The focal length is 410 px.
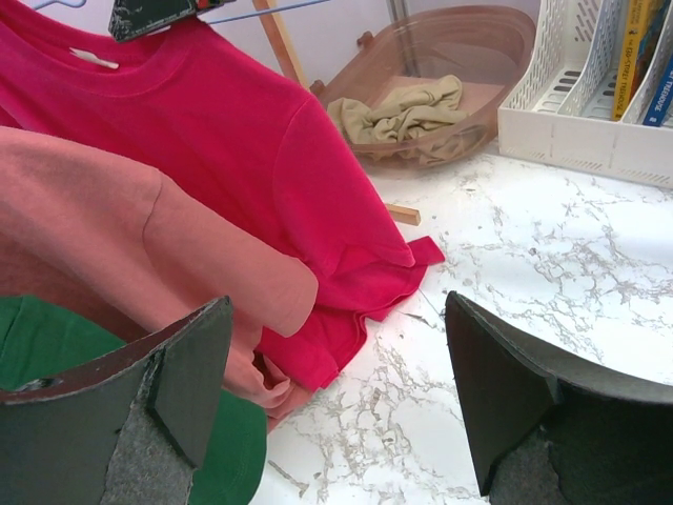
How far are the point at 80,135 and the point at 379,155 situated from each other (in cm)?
45.3

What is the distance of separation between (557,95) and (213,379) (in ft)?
2.59

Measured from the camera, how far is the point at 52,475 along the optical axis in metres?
0.06

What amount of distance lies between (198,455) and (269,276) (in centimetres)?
22.2

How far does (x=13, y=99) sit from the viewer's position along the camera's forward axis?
15.51 inches

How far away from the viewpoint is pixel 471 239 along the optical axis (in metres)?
0.59

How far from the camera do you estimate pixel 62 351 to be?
0.745 feet

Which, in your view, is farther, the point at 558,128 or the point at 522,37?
the point at 522,37

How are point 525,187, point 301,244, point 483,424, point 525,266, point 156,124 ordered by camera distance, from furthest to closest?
point 525,187, point 525,266, point 301,244, point 156,124, point 483,424

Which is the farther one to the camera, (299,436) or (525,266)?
(525,266)

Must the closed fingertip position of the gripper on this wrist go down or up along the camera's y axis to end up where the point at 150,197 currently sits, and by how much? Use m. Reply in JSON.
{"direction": "up", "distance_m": 0.053}

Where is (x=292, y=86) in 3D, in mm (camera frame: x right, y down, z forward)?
(-41, -138, 340)

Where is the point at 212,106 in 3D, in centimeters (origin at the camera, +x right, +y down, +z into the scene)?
(-11.6, -13.1, 36.6)

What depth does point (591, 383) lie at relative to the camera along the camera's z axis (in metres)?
0.07

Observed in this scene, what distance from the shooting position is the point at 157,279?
0.29 metres

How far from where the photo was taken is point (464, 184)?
66.5cm

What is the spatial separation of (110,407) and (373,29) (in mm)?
938

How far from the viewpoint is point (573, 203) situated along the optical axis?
577mm

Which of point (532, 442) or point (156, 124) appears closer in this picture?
point (532, 442)

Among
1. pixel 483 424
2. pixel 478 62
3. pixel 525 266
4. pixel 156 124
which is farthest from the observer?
pixel 478 62

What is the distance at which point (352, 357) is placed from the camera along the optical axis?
534 millimetres

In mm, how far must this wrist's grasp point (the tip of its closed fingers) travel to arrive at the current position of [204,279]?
177

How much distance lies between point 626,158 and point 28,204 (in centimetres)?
64.9

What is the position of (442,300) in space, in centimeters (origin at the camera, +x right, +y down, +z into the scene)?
(13.2, 6.1, 54.7)

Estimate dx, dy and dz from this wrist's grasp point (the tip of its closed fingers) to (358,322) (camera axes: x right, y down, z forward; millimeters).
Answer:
(22, 72, 399)

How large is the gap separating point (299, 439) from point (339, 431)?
0.166ft

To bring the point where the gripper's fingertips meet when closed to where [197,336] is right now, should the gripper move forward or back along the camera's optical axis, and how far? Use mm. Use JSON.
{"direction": "back", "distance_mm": 37}
